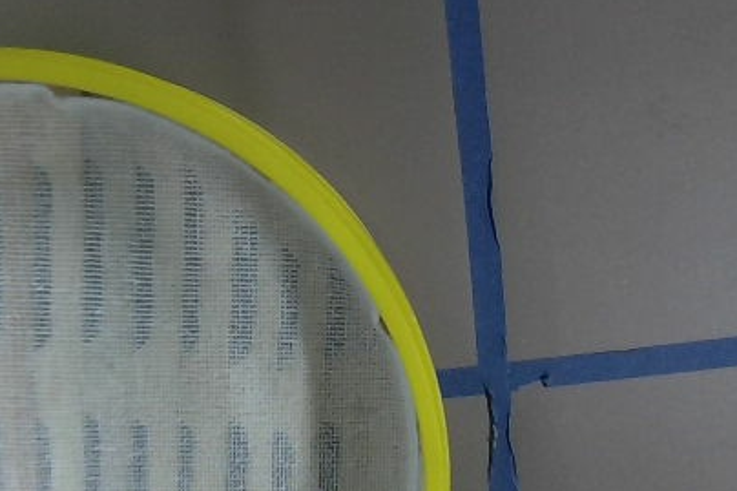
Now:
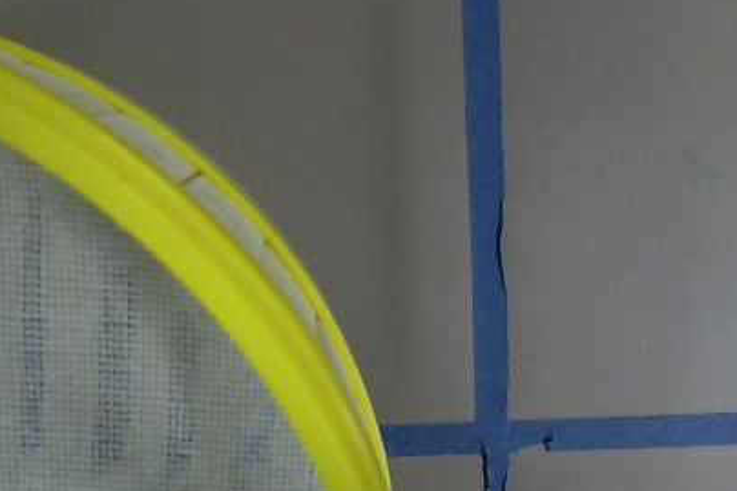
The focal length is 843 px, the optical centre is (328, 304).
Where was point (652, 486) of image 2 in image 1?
[640, 412]
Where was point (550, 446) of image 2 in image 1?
[546, 382]
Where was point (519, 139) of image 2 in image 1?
[501, 105]
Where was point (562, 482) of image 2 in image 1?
[560, 415]
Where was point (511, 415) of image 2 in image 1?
[510, 357]
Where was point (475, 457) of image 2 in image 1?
[480, 397]
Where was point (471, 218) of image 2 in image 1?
[463, 179]
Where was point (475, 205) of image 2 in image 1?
[465, 167]
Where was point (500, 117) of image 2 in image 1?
[483, 86]
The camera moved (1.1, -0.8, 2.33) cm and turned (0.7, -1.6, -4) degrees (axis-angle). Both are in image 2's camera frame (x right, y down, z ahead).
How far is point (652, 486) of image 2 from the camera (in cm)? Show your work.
In image 1: (640, 412)
Lens distortion: small
Corrected for the turn = (640, 412) rotated by (-0.7, 1.6, 4) degrees = (659, 446)
Parallax in y = 446 − 486 = -40 px
Pixels from centre = 446 − 304 = 142 px
Depth = (focal length × move down − pixels from centre × move ahead) ÷ parallax = (843 × (-0.8) − 142 × 2.33) ÷ (-40) = (-674.4 − 330.86) ÷ (-40) = -1005.26 ÷ (-40) = 25.1 cm
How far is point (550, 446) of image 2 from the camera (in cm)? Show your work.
In image 1: (546, 382)
Lens distortion: small
Corrected for the turn = (546, 382) rotated by (-0.7, 1.6, 4) degrees = (565, 409)
Parallax in y = 409 − 446 = -37 px
Pixels from centre = 409 − 304 = 105 px
Depth = (focal length × move down − pixels from centre × move ahead) ÷ parallax = (843 × (-0.8) − 105 × 2.33) ÷ (-37) = (-674.4 − 244.65) ÷ (-37) = -919.05 ÷ (-37) = 24.8 cm
